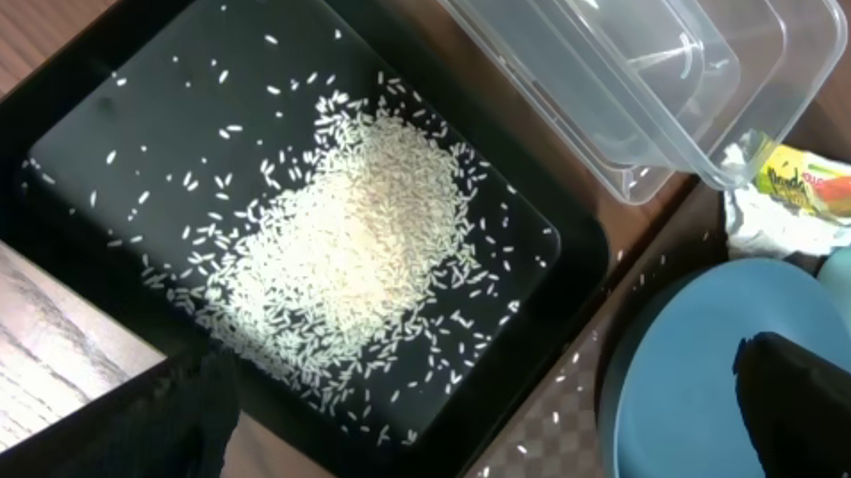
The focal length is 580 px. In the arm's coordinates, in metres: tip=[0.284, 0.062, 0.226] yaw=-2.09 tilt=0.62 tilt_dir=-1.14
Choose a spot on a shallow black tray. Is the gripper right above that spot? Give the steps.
Shallow black tray: at (15, 145)
Going straight down, the gripper lands at: (314, 238)
Error right in the picture ≈ -0.132 m
Error up in the picture ≈ 0.046 m
Picture right, in the arm's axes = (cos(yaw), sin(yaw)) = (cos(-2.09), sin(-2.09)) = (-0.496, -0.868)
Picture up, in the arm's axes = (-sin(yaw), cos(yaw)) = (0.868, -0.496)
Move = error right · picture right + error up · picture up = -0.132 · (-0.496, -0.868) + 0.046 · (0.868, -0.496) = (0.105, 0.092) m
Goal = tip + move = (0.284, 0.062) + (0.105, 0.092) = (0.389, 0.154) m
Length of the move = √(0.105² + 0.092²) = 0.140 m
Lined up (within 0.02 m)? 0.140 ≥ 0.02, so no
